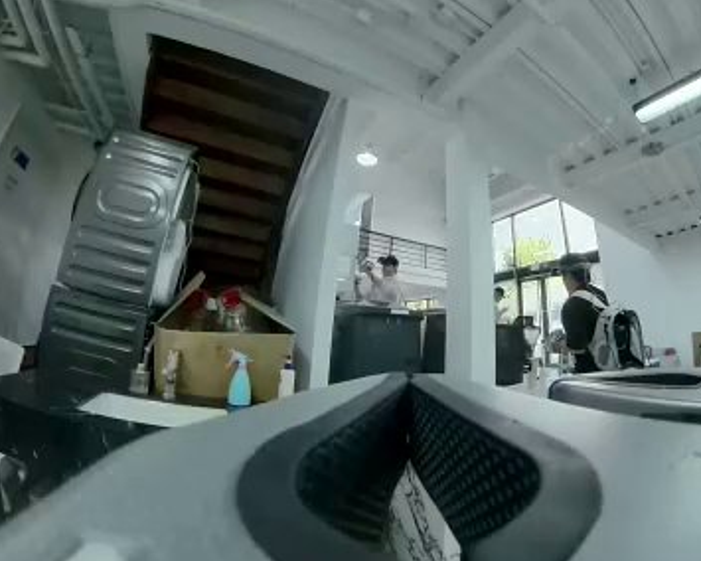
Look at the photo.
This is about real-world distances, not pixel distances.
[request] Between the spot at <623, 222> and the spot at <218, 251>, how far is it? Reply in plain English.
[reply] 5.28 m or so.
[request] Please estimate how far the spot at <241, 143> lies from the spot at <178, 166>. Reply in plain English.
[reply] I get 0.90 m.
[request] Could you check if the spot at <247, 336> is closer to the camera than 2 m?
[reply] Yes
